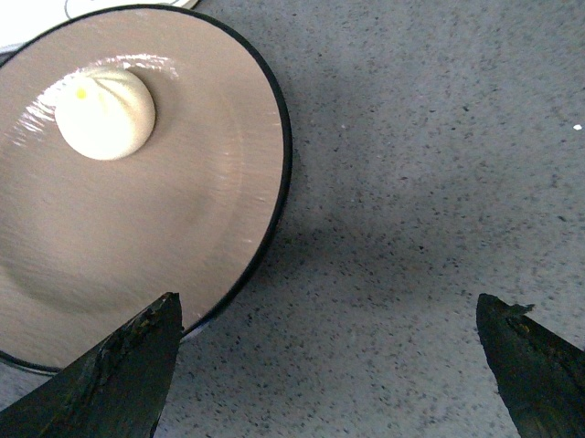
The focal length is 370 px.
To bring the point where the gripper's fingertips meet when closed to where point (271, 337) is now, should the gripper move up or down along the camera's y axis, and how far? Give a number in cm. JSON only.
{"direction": "down", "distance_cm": 4.3}

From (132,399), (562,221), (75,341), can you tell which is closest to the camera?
(132,399)

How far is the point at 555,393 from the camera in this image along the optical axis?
0.244ft

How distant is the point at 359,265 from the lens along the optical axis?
0.21 m

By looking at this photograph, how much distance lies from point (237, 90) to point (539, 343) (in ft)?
0.65

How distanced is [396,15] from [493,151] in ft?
0.42

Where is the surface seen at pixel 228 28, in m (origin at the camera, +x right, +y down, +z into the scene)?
(-0.041, -0.122, 0.227)

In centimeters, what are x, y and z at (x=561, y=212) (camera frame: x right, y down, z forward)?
(15.8, -0.7, 21.2)

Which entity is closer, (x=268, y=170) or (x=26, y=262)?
(x=268, y=170)

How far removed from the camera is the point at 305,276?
217 mm

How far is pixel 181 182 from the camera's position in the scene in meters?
0.23

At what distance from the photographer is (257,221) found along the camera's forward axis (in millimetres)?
194

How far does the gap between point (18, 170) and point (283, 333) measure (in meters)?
0.20

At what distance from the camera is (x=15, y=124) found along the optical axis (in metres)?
0.24

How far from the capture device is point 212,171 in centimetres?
22.7

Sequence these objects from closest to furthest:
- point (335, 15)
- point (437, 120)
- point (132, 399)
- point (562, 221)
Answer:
point (132, 399)
point (562, 221)
point (437, 120)
point (335, 15)

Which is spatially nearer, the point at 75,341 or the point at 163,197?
the point at 75,341

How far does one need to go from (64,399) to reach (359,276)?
0.559 feet

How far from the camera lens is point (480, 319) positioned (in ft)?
0.33

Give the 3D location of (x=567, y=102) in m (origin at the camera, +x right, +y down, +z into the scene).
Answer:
(0.177, -0.078, 0.233)

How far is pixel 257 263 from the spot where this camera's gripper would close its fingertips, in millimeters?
88

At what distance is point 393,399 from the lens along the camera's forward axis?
0.633 ft

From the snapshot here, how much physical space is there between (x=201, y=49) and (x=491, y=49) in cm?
19.8

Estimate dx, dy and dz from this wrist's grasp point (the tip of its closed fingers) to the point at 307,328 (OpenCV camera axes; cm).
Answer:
(0.1, 3.7, 10.8)

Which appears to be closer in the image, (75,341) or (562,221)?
(75,341)

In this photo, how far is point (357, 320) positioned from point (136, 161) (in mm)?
173

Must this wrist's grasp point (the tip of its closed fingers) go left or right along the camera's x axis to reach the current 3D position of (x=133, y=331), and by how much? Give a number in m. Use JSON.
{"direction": "left", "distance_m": 0.043}
